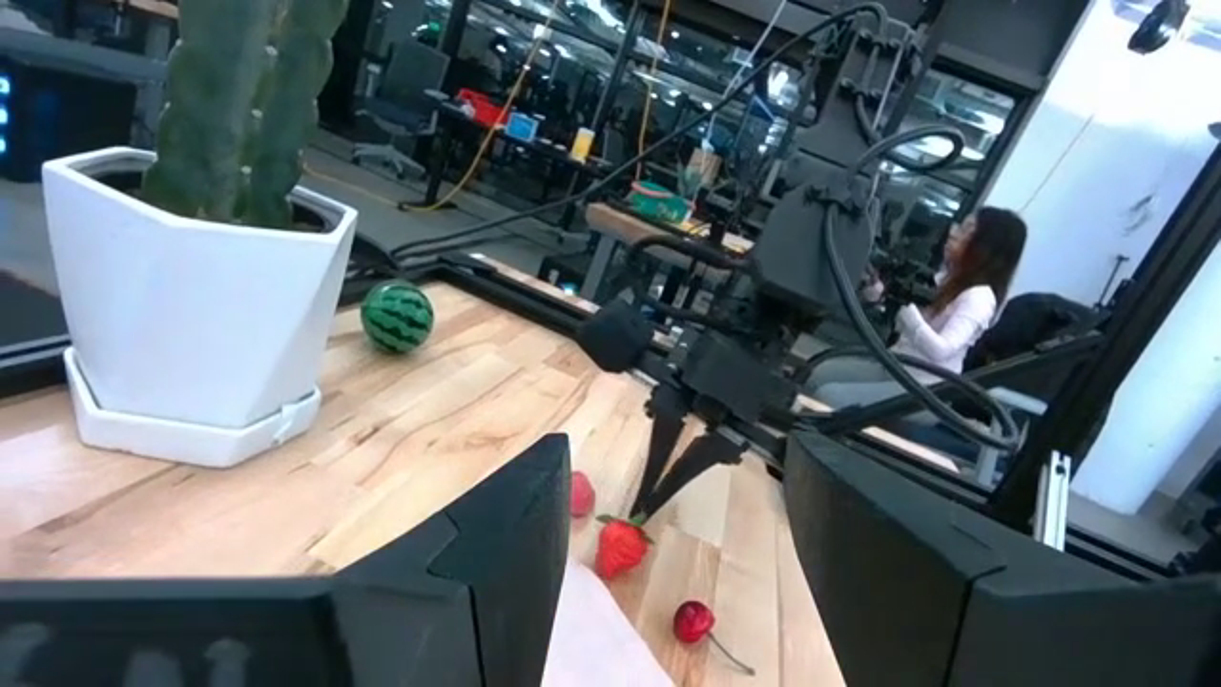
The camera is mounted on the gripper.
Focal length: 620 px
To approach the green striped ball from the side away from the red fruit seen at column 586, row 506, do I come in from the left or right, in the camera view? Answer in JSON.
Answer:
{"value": "left"}
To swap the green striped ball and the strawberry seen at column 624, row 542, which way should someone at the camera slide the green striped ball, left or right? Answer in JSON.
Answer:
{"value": "right"}
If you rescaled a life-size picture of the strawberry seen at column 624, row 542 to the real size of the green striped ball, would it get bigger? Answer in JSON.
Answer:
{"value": "yes"}
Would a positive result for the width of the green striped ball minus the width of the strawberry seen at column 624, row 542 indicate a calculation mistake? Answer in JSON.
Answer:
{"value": "no"}
